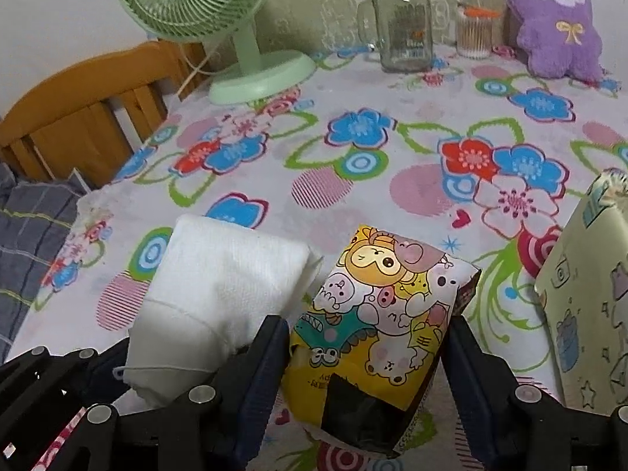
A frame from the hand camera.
will need to grip the colourful cartoon-printed soft pack, how wide is it
Report lengths in cm.

Roughly 5 centimetres.

How far off is the colourful cartoon-printed soft pack located at [380, 331] from the purple plush rabbit located at [555, 15]? Report lengths in cm.

Roughly 50 centimetres.

Which is at a greater distance from the camera, the purple plush rabbit or the colourful cartoon-printed soft pack?

The purple plush rabbit.

What's the camera's distance to the pale yellow cartoon-printed box? Report lengths in cm.

Roughly 12 centimetres.

